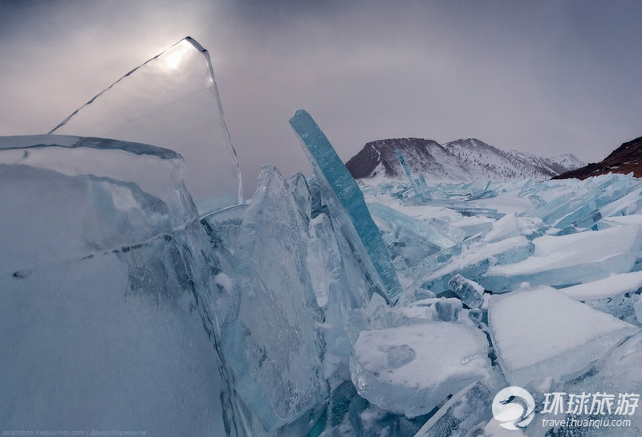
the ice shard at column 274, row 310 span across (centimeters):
34
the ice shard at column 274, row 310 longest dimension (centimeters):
85
